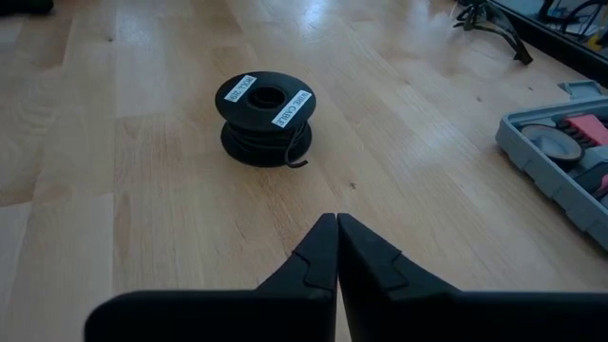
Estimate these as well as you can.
(1) checking depth order, point [322, 239] or point [111, 293] nearer the camera?
Solution: Point [322, 239].
(2) If I'm looking through this camera, how far away is point [473, 183]? (Unit: cm)
Solution: 21.8 centimetres.
(3) Find the depth of point [411, 81]. (Unit: cm)
Solution: 30.4 centimetres.
(4) Looking at this photo, is point [18, 272] or point [492, 98] farther from where the picture was taken?
Solution: Point [492, 98].
(5) So how far away from us is point [588, 214] in this picture? (Unit: cm)
Solution: 18.4 centimetres.
(6) how far between point [588, 214] and point [322, 239]
(Unit: cm)
Solution: 19.4 centimetres.
